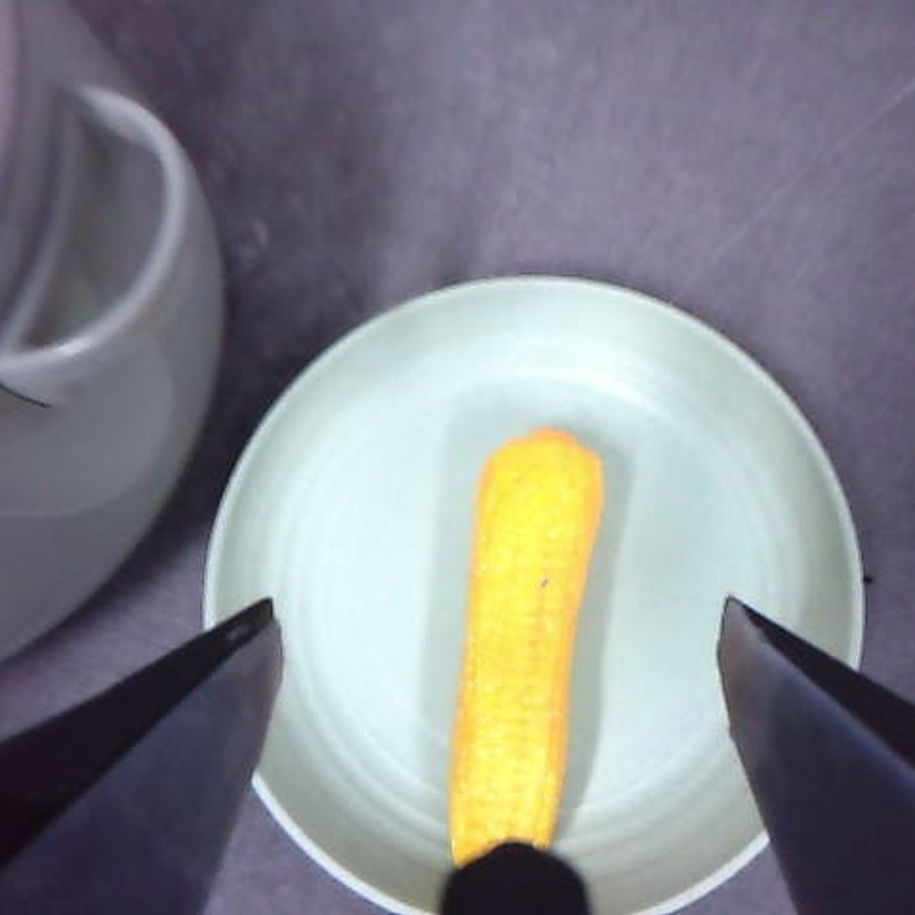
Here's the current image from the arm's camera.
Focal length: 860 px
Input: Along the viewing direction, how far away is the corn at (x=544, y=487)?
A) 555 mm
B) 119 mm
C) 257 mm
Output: C)
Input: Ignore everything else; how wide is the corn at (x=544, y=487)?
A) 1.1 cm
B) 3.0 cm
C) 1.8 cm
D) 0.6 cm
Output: B)
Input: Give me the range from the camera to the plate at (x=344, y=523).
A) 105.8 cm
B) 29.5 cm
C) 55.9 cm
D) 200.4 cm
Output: B)
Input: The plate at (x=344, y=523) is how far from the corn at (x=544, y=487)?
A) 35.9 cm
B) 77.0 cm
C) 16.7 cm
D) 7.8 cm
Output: D)
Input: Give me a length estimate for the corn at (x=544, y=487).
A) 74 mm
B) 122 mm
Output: B)
